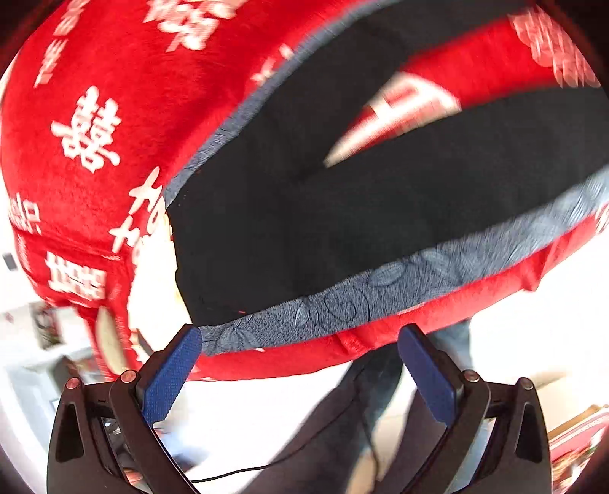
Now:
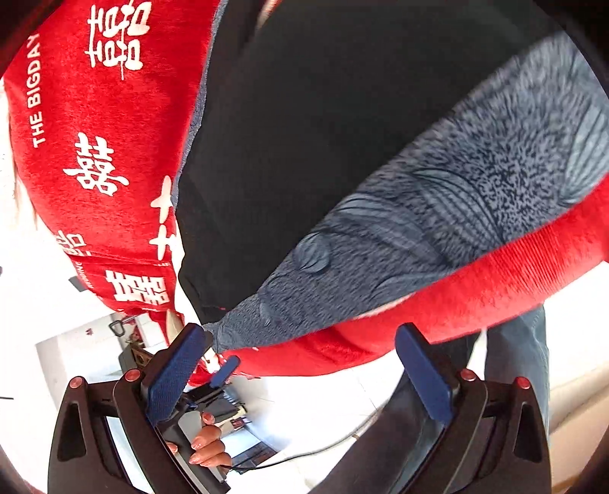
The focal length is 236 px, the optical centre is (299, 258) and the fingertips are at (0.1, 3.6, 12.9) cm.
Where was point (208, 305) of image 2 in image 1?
[214, 308]
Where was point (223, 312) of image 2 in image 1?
[240, 315]
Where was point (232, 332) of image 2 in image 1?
[245, 334]
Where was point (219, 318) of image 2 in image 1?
[227, 321]
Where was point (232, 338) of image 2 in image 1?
[241, 339]
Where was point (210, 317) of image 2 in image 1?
[211, 319]
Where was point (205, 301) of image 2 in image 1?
[211, 304]
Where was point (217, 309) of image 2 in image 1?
[230, 312]
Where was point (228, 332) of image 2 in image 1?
[239, 334]
